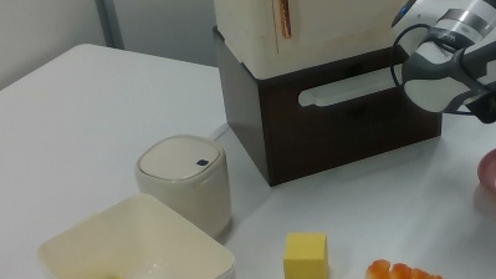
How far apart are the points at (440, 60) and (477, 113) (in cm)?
21.6
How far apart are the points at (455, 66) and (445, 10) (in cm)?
14.6
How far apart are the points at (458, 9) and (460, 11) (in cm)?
0.7
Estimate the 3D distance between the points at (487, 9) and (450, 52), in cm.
8.8
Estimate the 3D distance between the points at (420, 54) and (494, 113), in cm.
20.8
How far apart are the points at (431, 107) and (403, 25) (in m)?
0.148
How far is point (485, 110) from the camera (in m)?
1.189
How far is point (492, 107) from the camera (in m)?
1.185
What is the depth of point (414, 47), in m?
1.149
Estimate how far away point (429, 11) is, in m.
1.106
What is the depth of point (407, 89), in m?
1.068
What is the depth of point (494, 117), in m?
1.194
